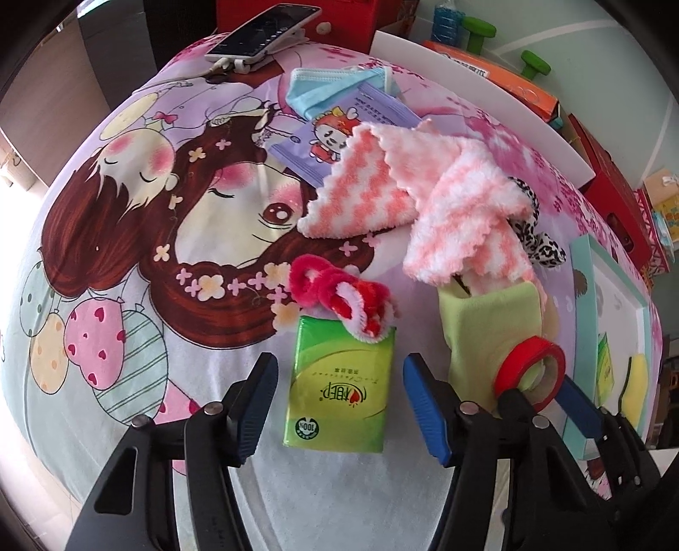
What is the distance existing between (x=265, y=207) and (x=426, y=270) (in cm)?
10.6

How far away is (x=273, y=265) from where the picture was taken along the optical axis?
0.480ft

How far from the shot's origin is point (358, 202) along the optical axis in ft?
0.49

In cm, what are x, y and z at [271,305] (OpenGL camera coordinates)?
(-3.6, -0.7, -13.9)

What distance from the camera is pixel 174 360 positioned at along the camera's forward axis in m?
0.12

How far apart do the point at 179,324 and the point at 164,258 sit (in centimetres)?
4.4

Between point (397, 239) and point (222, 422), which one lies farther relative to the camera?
point (397, 239)

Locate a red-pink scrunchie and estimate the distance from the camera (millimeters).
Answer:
[335,288], 117 millimeters

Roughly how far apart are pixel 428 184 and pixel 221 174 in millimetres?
139

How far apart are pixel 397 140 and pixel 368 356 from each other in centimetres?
12.6

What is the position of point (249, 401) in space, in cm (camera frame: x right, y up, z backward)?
(-3.1, -3.8, -8.1)

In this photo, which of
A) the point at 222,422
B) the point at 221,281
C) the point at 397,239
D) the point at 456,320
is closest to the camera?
the point at 222,422

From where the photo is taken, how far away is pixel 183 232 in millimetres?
142

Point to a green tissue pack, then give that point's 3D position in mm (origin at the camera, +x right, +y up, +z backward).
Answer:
(339, 394), at (1, -47, -113)

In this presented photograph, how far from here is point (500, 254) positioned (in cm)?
12.2

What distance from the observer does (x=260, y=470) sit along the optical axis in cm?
11.5

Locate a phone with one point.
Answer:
[263, 33]

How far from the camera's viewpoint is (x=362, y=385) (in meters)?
0.12

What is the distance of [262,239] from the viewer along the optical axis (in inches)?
5.91

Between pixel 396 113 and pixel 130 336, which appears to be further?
pixel 396 113
